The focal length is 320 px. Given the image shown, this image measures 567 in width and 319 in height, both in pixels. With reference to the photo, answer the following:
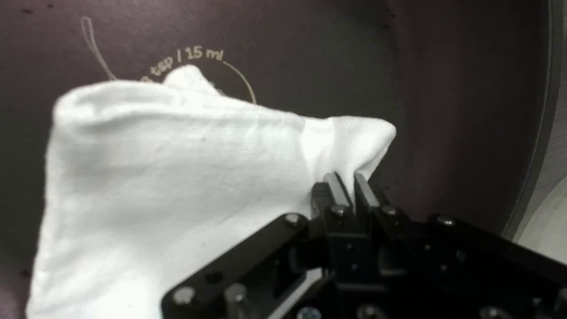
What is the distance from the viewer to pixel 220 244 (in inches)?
6.52

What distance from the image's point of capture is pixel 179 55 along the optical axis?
15.8cm

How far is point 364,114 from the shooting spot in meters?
0.19

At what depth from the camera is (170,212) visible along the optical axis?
0.524 ft

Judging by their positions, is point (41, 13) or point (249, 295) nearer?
point (249, 295)

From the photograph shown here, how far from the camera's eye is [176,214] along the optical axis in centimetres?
16.1

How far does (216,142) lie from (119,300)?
8.9 cm

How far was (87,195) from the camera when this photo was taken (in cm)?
14.8

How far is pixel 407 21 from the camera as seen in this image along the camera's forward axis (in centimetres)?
17.6

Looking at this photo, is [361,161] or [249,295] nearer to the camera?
[249,295]

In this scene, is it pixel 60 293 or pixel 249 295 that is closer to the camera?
pixel 249 295

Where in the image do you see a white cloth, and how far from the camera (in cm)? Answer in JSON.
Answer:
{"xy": [176, 168], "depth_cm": 15.5}

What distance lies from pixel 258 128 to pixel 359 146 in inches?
2.04

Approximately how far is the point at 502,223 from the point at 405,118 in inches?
2.86

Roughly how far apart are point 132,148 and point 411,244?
0.12 meters

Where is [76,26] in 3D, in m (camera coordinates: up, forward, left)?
(0.060, 0.145, 0.092)

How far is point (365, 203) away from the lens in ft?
0.45

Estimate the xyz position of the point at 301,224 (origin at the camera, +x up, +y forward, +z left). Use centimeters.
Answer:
(-2.3, 11.9, -0.7)
